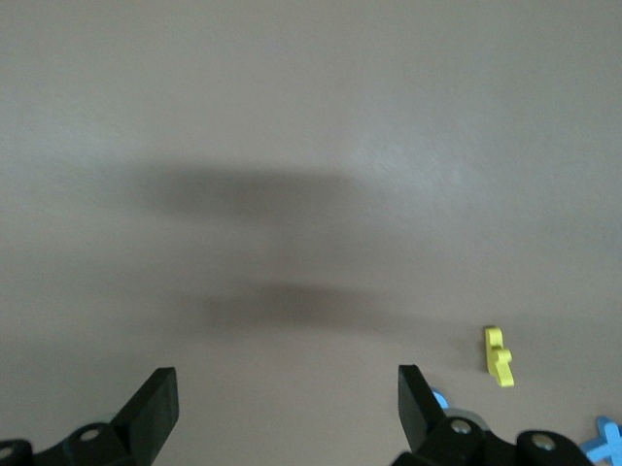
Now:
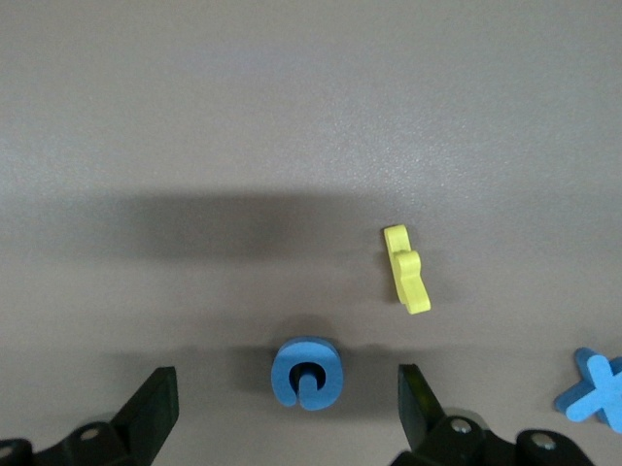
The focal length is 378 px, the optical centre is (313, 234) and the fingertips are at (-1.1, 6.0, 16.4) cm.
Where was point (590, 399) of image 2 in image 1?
[603, 449]
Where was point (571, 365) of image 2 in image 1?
[593, 426]
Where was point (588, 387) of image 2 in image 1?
[602, 442]
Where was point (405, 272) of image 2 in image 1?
[500, 360]
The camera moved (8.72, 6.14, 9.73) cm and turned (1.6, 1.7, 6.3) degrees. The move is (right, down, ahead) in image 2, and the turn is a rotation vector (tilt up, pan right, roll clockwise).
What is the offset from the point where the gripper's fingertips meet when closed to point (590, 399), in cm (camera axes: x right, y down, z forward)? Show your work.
In image 1: (603, 449)
Lens distortion: small
With the camera's turn undone = (603, 449) rotated by (-1.6, -1.7, -6.3) degrees = (612, 426)
Disparity in y = 426 - 399 = 27 px
Pixels from centre = 426 - 234 = 192 px
Depth = (focal length * move down - pixels from centre * move ahead) / disparity = (378 * 6.14 - 192 * 9.73) / 27 = (2320.92 - 1868.16) / 27 = 452.76 / 27 = 16.8 cm
Right of the camera ≈ 12.5 cm
Down from the camera ≈ 7.4 cm
Offset = (right, down, depth) - fingertips = (12.5, 7.4, 16.8) - (-1.1, 6.0, 16.4) = (13.6, 1.4, 0.4) cm
Between the fingers? no
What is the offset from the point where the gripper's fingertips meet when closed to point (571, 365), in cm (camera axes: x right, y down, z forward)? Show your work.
In image 1: (593, 426)
Lens distortion: small
With the camera's turn undone = (593, 426) rotated by (-1.6, -1.7, -6.3) degrees = (599, 404)
Disparity in y = 404 - 365 = 39 px
Pixels from centre = 404 - 234 = 170 px
Depth = (focal length * move down - pixels from centre * move ahead) / disparity = (378 * 6.14 - 170 * 9.73) / 39 = (2320.92 - 1654.1) / 39 = 666.82 / 39 = 17.1 cm
Right of the camera ≈ 11.9 cm
Down from the camera ≈ 6.1 cm
Offset = (right, down, depth) - fingertips = (11.9, 6.1, 17.1) - (-1.1, 6.0, 16.4) = (13.0, 0.1, 0.7) cm
Between the fingers? no
